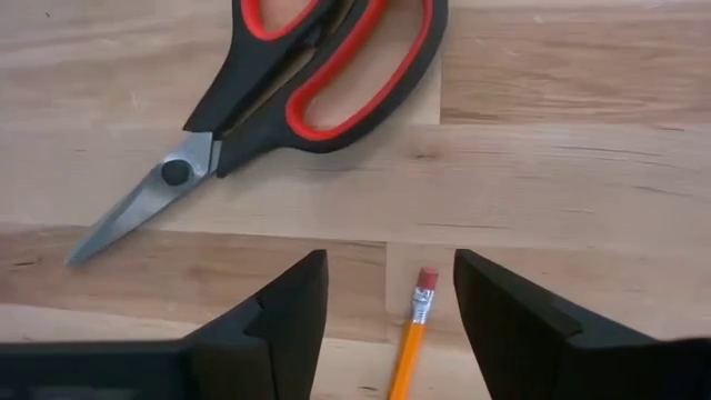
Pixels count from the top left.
**Question:** does the camera sit more than 20 centimetres from the point at column 470, row 237
Answer yes or no.
**Answer:** no

**Question:** Which is at a greater distance from the camera, the point at column 186, row 206 or the point at column 692, row 59?
**Answer:** Probably the point at column 186, row 206.

**Question:** distance the scissors at pixel column 289, row 95 and the pencil at pixel column 414, row 332
**Answer:** approx 10.0 centimetres

**Question:** I want to know how far the point at column 509, row 288 is from the camera.
**Answer:** Around 7.8 centimetres.

**Question:** Please report the distance between the lens and the scissors at pixel column 289, row 95.
**Answer:** Close to 12.4 centimetres.

**Question:** The point at column 186, row 206 from the point at column 280, row 145, distance?
**Answer:** The distance is about 5.4 centimetres.

**Question:** What's the z-distance of the pencil at pixel column 414, row 332 from the camera?
**Answer:** I'd say 14.0 centimetres.

**Question:** I'd like the distance from the camera to the point at column 227, row 20.
**Answer:** 13.1 centimetres.

